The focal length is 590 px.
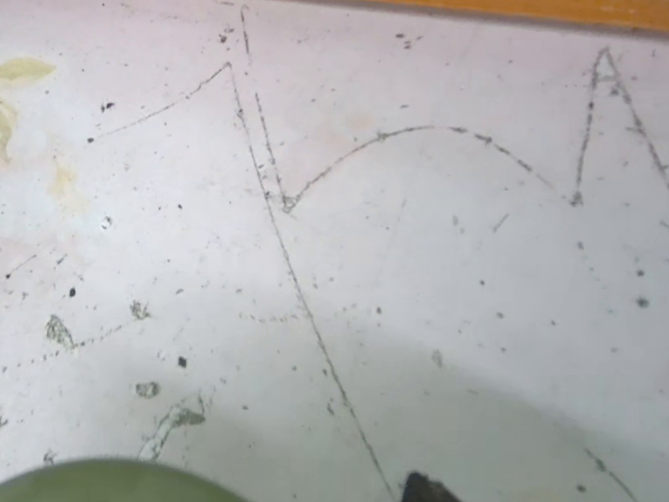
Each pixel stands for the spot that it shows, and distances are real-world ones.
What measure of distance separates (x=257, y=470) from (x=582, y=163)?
11.3 cm

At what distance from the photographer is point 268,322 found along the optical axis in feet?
0.527

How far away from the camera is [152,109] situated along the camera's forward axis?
0.187 metres

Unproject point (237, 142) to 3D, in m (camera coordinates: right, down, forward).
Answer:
(-0.030, -0.032, 0.182)

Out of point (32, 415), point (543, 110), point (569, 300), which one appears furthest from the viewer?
point (543, 110)

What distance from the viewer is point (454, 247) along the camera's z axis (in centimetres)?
17.1

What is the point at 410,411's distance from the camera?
0.154 metres

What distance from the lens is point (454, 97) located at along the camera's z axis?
0.622 feet

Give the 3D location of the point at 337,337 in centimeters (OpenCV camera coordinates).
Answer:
(-0.1, 2.0, 16.0)

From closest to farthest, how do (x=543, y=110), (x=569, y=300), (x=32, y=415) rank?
(x=32, y=415)
(x=569, y=300)
(x=543, y=110)

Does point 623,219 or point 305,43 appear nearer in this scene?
point 623,219

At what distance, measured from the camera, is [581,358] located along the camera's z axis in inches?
6.35

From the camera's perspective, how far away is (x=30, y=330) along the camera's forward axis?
0.155 meters

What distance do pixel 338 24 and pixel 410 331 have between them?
0.098 m

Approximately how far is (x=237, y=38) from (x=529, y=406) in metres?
0.131

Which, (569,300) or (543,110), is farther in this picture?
(543,110)

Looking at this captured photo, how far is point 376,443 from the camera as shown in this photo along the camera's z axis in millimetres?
151

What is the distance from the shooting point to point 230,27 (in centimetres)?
20.0

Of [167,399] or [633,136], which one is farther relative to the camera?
[633,136]

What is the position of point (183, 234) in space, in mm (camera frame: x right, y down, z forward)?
(-44, -4, 169)

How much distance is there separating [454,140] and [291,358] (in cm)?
7.5

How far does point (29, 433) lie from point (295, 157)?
106mm

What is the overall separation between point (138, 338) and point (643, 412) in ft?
0.379
